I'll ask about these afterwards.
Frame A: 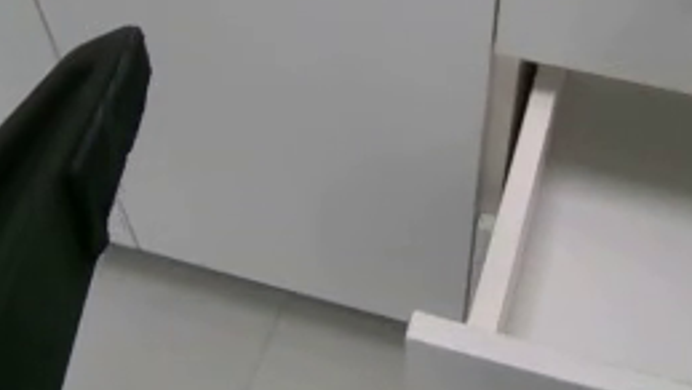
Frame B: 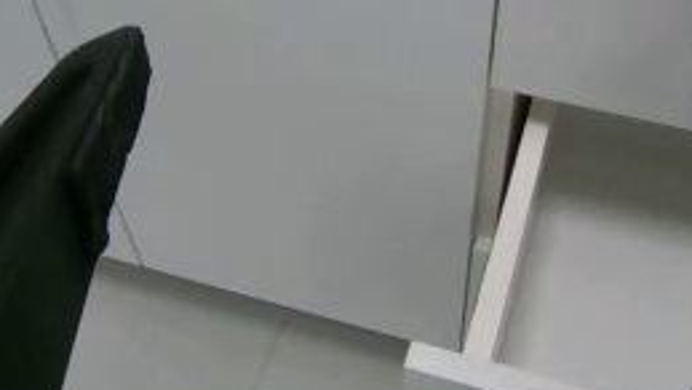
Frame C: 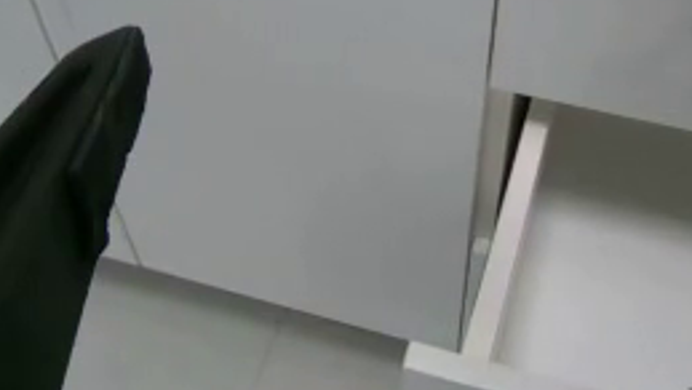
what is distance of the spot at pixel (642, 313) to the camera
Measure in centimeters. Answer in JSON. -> {"estimate_cm": 71.5}
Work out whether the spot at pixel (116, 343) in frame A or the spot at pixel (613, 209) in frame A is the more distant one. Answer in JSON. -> {"estimate": "spot at pixel (116, 343) in frame A"}
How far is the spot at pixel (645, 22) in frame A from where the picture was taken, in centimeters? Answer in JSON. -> {"estimate_cm": 54.6}
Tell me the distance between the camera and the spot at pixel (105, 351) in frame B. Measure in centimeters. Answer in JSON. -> {"estimate_cm": 108.9}
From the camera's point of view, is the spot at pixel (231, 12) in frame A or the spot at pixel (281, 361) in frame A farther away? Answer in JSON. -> {"estimate": "spot at pixel (281, 361) in frame A"}
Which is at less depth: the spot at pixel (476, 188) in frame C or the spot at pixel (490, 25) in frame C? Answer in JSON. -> {"estimate": "spot at pixel (490, 25) in frame C"}
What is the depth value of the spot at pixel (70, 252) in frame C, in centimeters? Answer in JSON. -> {"estimate_cm": 10.6}
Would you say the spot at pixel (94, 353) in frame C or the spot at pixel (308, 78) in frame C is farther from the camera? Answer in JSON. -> {"estimate": "spot at pixel (94, 353) in frame C"}
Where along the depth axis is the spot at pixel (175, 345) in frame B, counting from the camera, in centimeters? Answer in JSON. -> {"estimate_cm": 108.3}
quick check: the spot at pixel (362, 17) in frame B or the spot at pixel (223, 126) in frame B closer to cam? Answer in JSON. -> {"estimate": "spot at pixel (362, 17) in frame B"}
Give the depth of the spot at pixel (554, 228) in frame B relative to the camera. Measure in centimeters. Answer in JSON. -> {"estimate_cm": 76.3}
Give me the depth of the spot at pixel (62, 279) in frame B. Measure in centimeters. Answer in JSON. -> {"estimate_cm": 10.4}
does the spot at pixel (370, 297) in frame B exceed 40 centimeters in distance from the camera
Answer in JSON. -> {"estimate": true}
